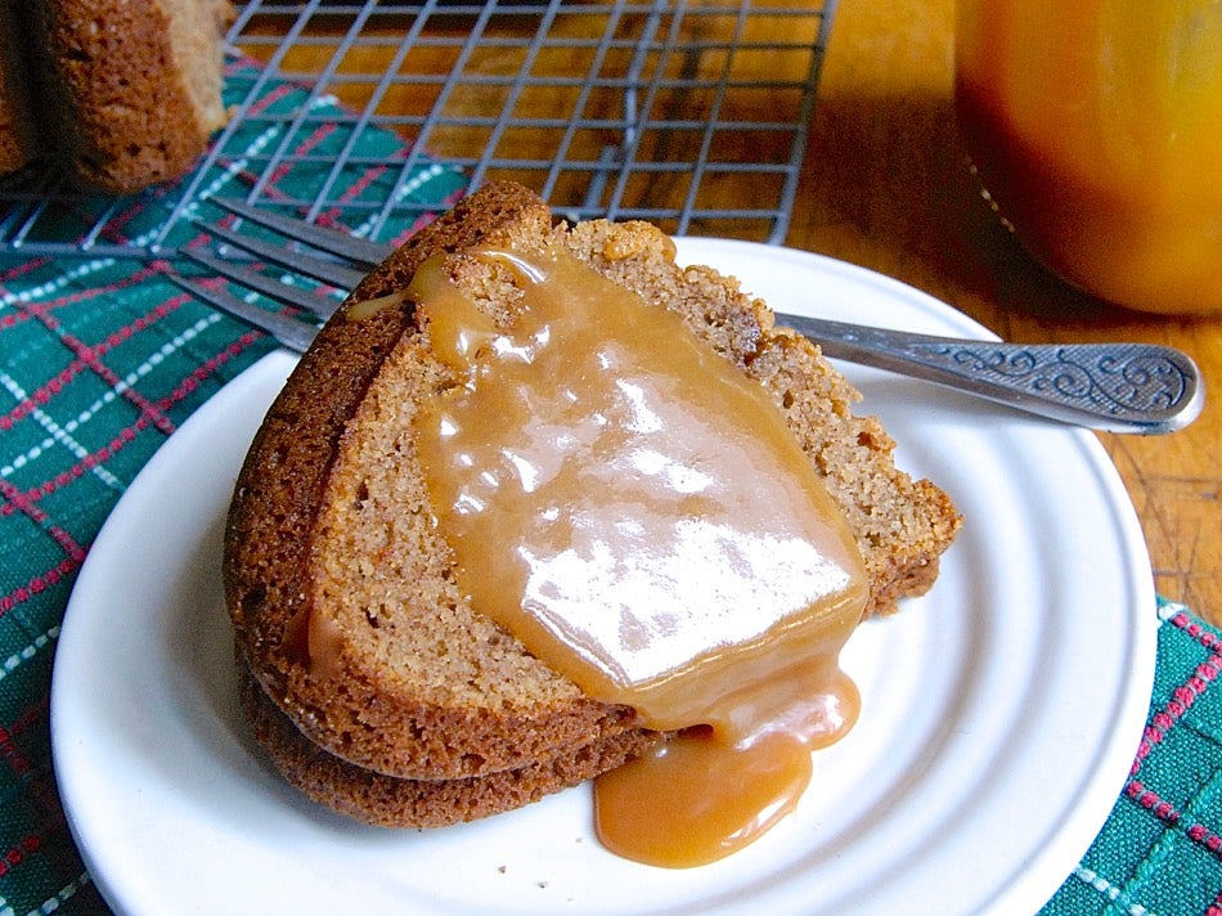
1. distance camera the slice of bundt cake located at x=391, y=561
Approx. 30.9 centimetres
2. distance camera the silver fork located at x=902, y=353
Approx. 35.9 centimetres
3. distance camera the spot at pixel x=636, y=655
Approx. 30.5 centimetres
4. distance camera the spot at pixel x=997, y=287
Approx. 41.6 centimetres
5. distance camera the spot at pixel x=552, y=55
Approx. 49.7 centimetres
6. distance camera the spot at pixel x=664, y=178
Approx. 45.7 centimetres
